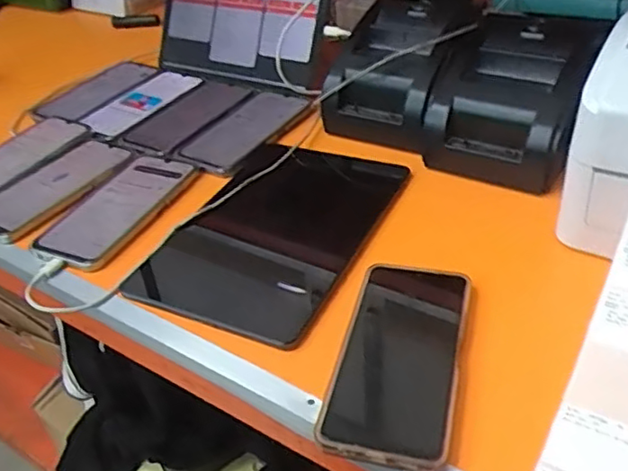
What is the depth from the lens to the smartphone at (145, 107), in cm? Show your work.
Opposite edges: (93, 132), (187, 76)
Actual size across the view ~ 13.8 cm
Apparent size = sqrt((187 - 93)**2 + (132 - 76)**2) = 109 px
Focal length ~ 610 px
Distance = focal length * actual size / apparent size = 610 * 13.8 / 109 = 77.2 cm
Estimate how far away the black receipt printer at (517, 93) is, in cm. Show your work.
Opposite edges: (537, 17), (481, 181)
Actual size across the view ~ 16.8 cm
Apparent size = sqrt((537 - 481)**2 + (181 - 17)**2) = 173 px
Distance = focal length * actual size / apparent size = 610 * 16.8 / 173 = 59.2 cm
